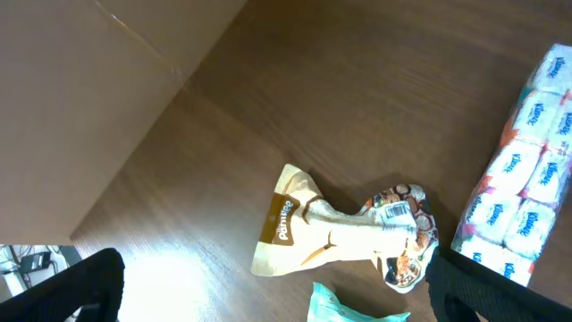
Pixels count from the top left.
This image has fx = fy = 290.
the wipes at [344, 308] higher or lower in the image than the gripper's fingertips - lower
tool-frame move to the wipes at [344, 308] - right: 69 millimetres, down: 231 millimetres and forward: 158 millimetres
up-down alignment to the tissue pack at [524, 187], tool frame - down: 71 millimetres
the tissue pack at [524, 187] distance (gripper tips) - 291 millimetres
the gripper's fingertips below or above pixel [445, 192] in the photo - below
